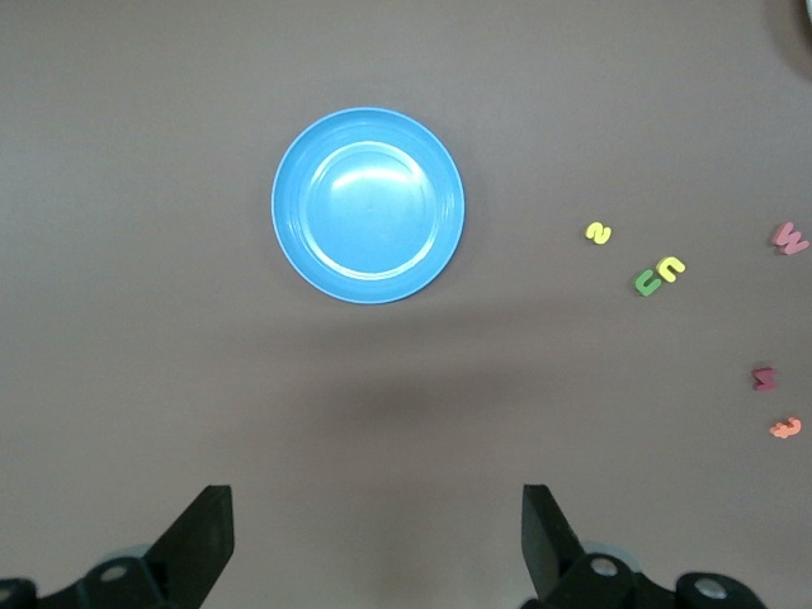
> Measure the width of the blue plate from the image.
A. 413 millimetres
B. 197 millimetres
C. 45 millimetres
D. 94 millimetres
B. 197 millimetres
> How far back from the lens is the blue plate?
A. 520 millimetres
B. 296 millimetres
A. 520 millimetres
